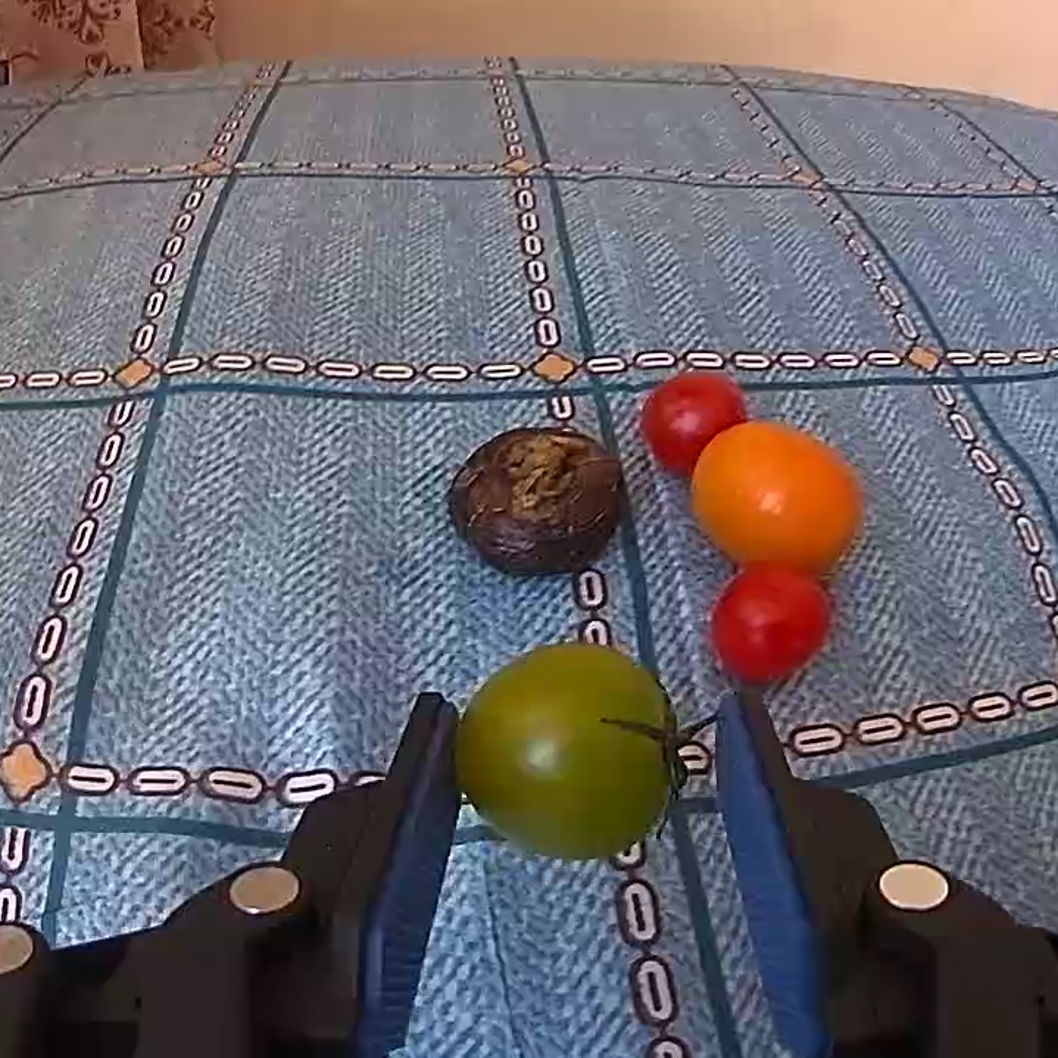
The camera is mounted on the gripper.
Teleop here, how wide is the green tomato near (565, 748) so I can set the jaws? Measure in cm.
about 2.8 cm

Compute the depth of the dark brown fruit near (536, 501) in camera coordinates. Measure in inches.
about 8.1 in

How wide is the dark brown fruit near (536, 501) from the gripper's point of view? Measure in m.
about 0.042 m

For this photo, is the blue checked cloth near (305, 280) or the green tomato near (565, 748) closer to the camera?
the green tomato

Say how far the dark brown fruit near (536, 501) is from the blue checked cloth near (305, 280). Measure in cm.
about 13.1 cm

